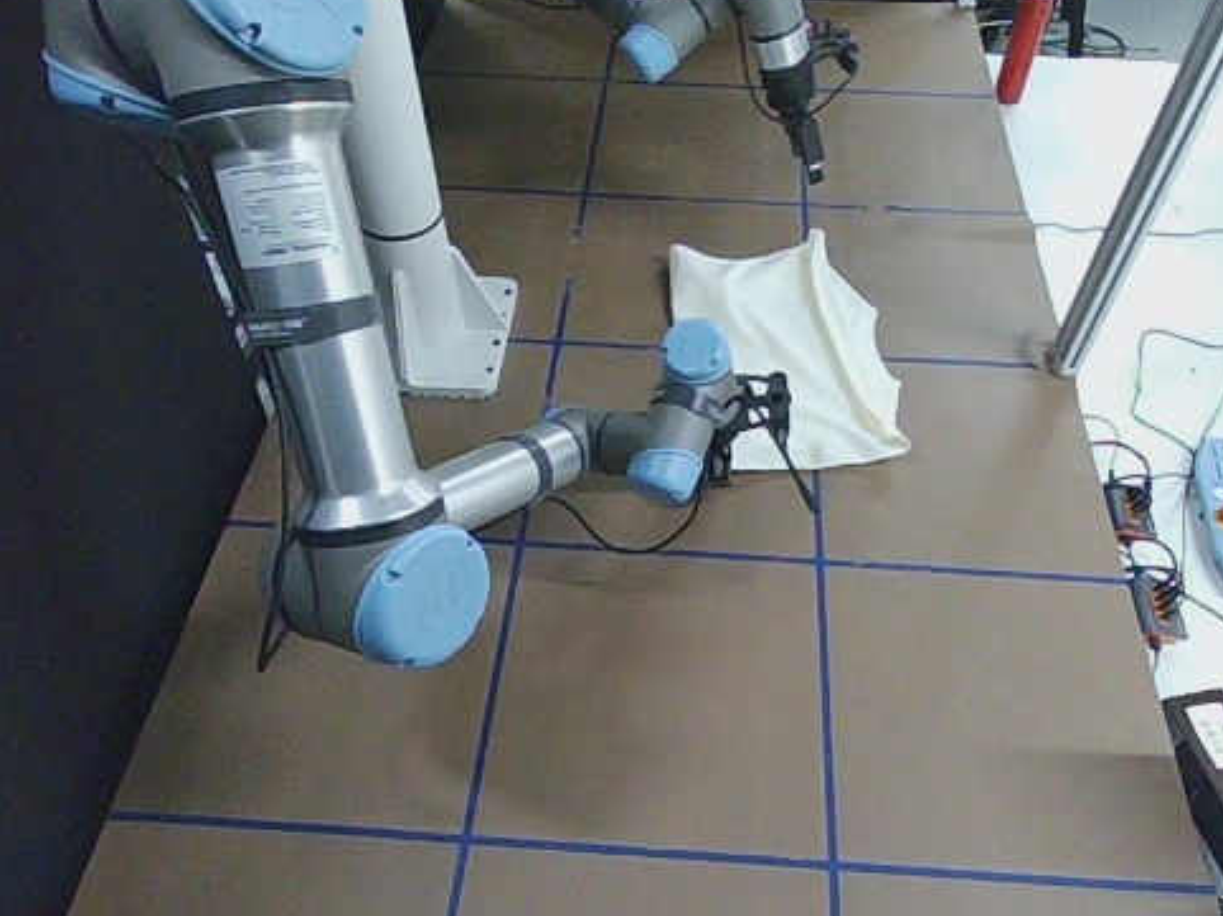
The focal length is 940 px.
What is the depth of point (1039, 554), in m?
1.25
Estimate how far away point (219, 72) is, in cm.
56.4
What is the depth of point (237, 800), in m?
1.04
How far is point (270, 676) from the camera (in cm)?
113.6
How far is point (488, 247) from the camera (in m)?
1.62
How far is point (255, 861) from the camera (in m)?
1.01
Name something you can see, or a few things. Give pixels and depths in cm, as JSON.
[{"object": "black power strip", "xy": [1158, 597], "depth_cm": 128.2}, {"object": "red fire extinguisher", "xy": [1031, 29], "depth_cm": 196.0}]
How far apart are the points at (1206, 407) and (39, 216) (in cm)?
164.2
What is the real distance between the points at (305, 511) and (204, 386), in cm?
69.5
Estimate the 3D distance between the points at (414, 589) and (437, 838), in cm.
42.9
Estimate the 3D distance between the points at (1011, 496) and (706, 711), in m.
0.55
